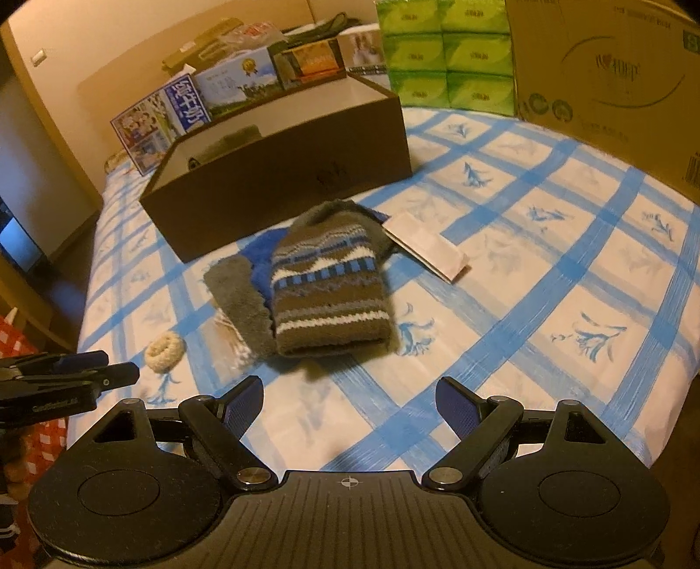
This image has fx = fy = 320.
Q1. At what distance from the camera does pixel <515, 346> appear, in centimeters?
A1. 23.2 cm.

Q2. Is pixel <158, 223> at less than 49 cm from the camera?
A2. Yes.

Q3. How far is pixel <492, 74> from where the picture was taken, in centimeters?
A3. 44.4 cm.

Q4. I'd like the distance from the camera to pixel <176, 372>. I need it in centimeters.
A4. 30.0 cm.

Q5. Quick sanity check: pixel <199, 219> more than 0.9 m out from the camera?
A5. No.

